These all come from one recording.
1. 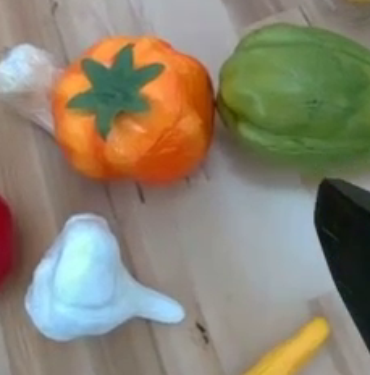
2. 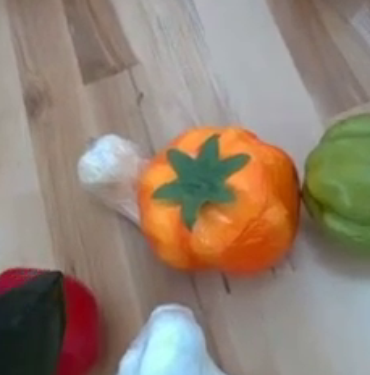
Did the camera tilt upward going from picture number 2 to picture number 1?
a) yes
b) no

b)

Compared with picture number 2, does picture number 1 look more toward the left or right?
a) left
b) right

b)

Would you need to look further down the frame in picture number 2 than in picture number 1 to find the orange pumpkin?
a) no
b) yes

b)

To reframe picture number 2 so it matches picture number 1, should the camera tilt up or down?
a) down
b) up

a)

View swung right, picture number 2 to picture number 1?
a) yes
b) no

a)

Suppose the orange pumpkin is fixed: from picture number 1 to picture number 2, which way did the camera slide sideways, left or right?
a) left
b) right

a)

